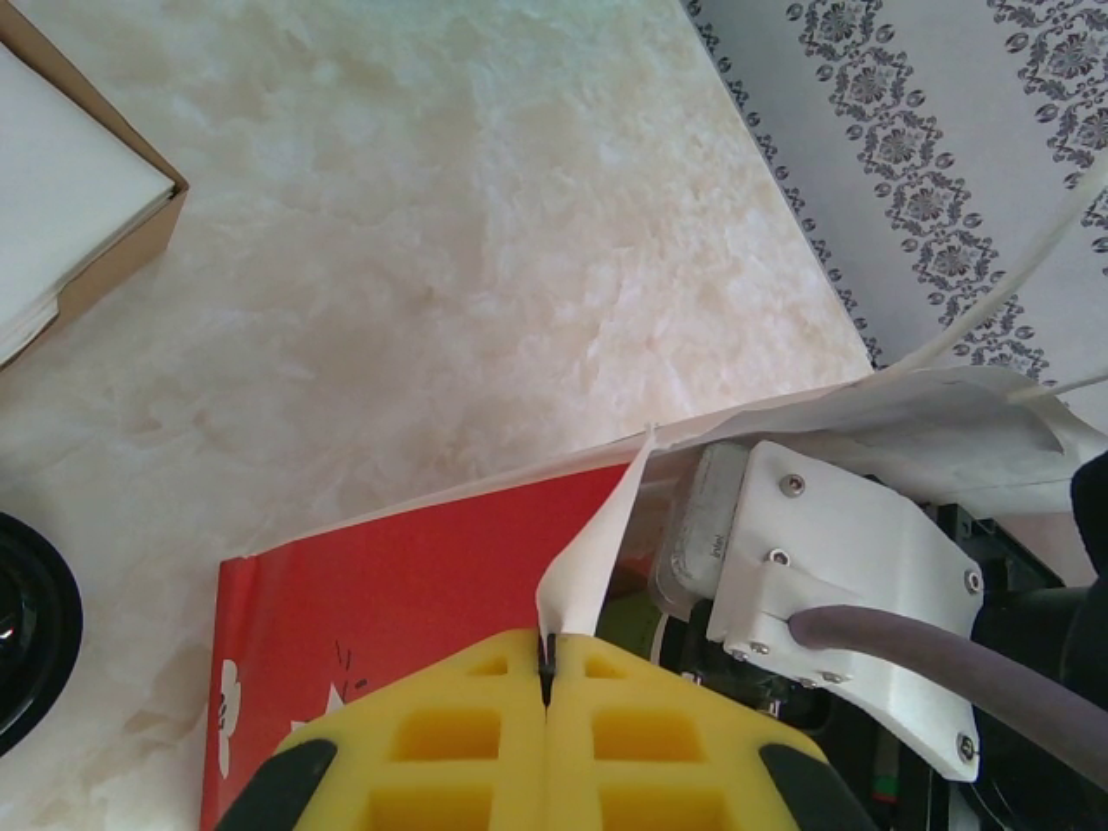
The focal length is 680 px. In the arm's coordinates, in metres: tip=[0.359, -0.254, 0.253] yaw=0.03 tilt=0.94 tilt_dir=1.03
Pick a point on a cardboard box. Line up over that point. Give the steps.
Cardboard box: at (28, 44)
Spot straight below the gripper: (199, 638)
Offset right in the image ~ -0.095 m
Offset up in the image ~ 0.202 m
Image right, in the arm's axes = (cos(yaw), sin(yaw)) = (cos(0.03), sin(0.03)) = (1.000, 0.030)
Image up, in the arm's axes = (-sin(yaw), cos(yaw)) = (-0.030, 1.000)
Move = offset right * image right + offset up * image up = -0.095 * (1.000, 0.030) + 0.202 * (-0.030, 1.000) = (-0.101, 0.199) m
Target = tip + move = (0.359, -0.254) + (-0.101, 0.199) = (0.258, -0.055) m
Distance to move = sqrt((-0.101)**2 + 0.199**2) = 0.223 m
Lined up before moving (within 0.02 m)? 0.223 >= 0.02, so no
